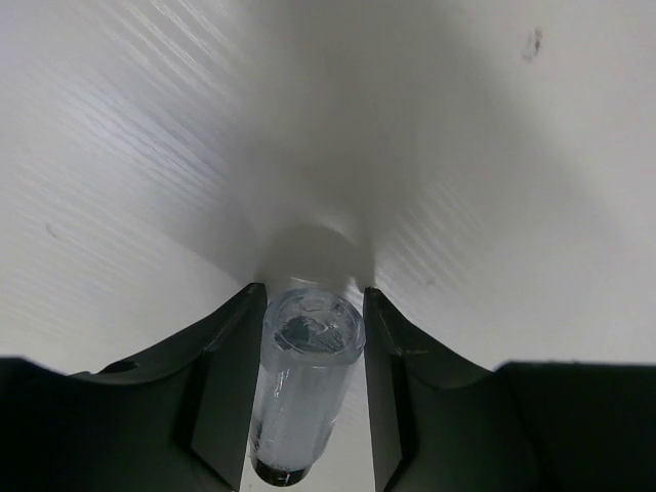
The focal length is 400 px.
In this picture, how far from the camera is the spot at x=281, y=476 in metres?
0.157 m.
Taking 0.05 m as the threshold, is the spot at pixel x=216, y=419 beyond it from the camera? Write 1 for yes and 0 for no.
1
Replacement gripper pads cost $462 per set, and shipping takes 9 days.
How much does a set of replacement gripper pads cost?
$462 per set
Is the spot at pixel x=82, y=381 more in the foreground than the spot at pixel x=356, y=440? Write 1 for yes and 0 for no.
1
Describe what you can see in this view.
Two dark gripper fingers reach in from the bottom of the view, with a clear or whitish cylindrical object between them that has a dark far end. Behind it is a pale, mostly plain surface with soft shadows, streaky reflections and a few small dark marks.
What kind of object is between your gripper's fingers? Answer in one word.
Cylinder
